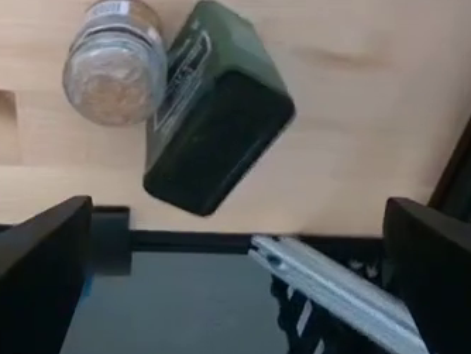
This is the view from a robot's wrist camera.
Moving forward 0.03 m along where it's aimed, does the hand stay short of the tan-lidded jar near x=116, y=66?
yes
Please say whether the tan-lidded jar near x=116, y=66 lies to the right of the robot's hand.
no
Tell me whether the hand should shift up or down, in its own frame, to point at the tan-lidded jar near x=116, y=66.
up
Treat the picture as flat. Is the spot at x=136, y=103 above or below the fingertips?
above
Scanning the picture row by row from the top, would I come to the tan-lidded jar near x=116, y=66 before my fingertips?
yes
